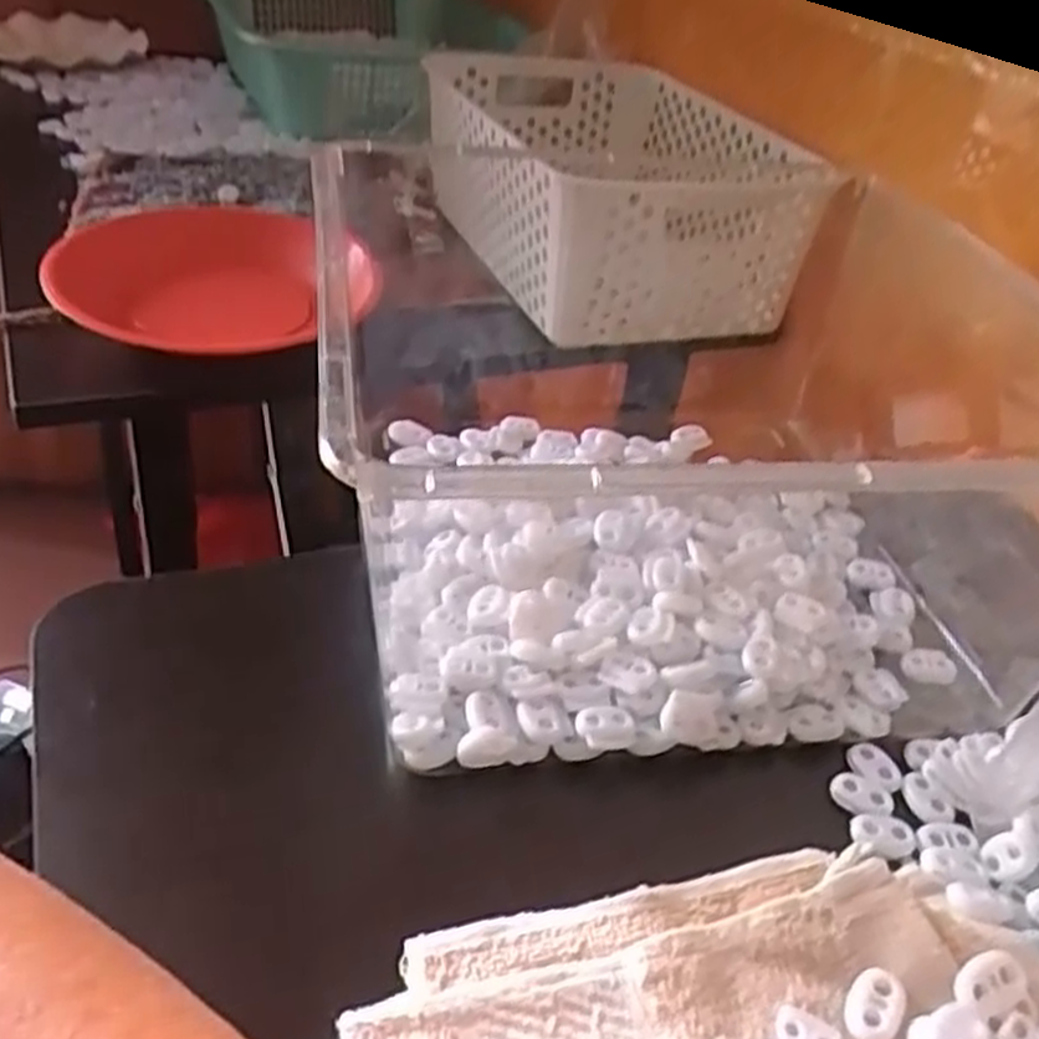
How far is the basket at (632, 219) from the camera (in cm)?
74.7
